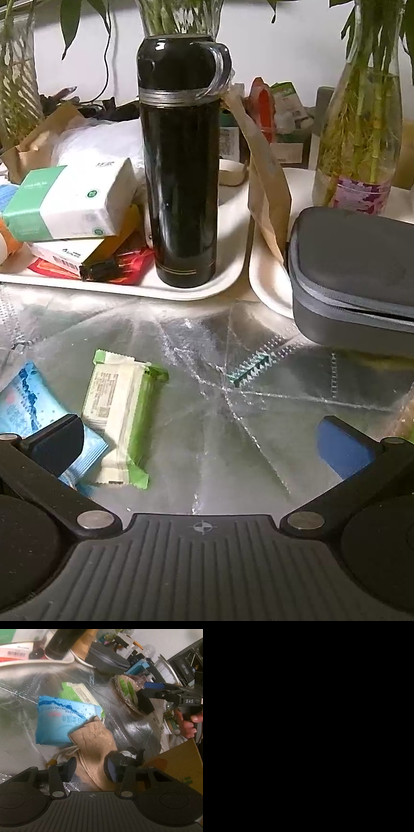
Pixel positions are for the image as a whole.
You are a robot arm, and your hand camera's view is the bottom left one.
1. Of the tan drawstring pouch at column 94, row 747 and the point at column 55, row 679, which has the smaller depth? Answer in a sentence.
The tan drawstring pouch at column 94, row 747 is closest.
2. how far between the blue packet at column 62, row 721 and the tan drawstring pouch at column 94, row 747
Tell me briefly.
~6.5 centimetres
3. Please determine how far apart the point at column 183, row 754 and the point at column 140, row 797 are. Tell me briefly.
Around 18.4 centimetres.
